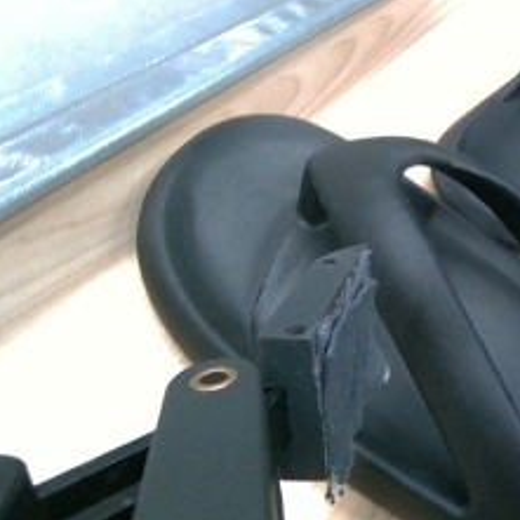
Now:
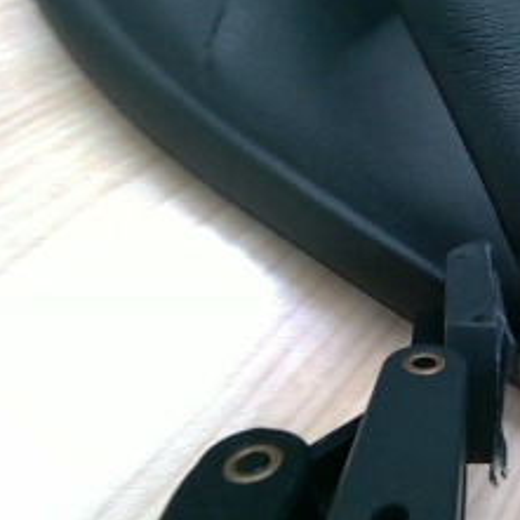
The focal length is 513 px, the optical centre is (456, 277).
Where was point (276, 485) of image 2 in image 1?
on the gripper
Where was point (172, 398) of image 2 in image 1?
out of view
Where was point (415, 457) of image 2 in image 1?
on the gripper
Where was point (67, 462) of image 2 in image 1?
out of view
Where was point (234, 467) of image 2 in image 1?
on the gripper
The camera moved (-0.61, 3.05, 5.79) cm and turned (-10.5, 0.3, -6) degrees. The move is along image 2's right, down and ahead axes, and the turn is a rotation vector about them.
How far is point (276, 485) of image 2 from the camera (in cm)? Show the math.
Same point in image 1: it moves with the camera, so can't triangulate
Depth ≈ 5.5 cm
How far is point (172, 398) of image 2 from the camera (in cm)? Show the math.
Same point in image 1: out of view, so can't triangulate
Depth ≈ 10.8 cm
